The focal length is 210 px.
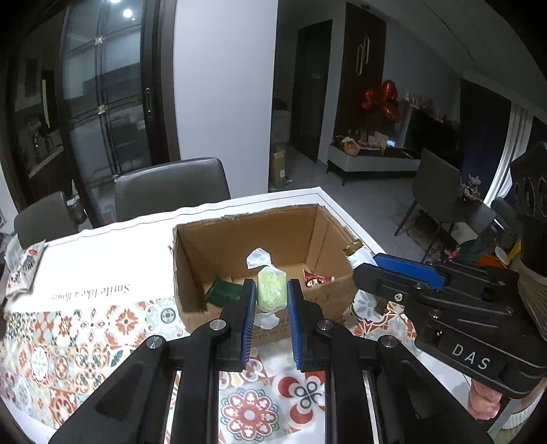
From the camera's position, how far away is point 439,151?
8.824 feet

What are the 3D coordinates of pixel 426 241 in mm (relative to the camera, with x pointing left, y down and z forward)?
(-1472, 87, 1597)

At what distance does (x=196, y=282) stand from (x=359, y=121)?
8.661 ft

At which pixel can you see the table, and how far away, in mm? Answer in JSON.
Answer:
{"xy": [102, 246], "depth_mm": 431}

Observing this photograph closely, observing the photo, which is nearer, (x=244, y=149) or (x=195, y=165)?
(x=195, y=165)

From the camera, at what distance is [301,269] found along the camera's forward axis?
1.342 ft

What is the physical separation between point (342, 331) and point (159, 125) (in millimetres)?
1385

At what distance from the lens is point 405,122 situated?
7.617 ft

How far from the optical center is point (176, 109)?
0.960 m

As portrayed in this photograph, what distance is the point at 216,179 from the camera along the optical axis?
611 millimetres

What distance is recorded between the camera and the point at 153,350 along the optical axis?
60mm

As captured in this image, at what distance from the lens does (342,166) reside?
2.202 meters

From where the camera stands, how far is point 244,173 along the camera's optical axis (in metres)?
1.399

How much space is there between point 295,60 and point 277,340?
358.9 cm

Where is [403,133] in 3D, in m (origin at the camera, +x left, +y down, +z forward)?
(-1.989, -1.483, 2.444)

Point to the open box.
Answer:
(191, 273)

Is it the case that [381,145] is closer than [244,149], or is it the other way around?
[244,149]

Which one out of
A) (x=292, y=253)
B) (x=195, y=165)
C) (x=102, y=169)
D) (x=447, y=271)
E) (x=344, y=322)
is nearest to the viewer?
(x=447, y=271)

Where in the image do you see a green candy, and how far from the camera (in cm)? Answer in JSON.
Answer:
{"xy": [271, 290], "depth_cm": 11.9}

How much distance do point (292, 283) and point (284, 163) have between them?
107.93 inches
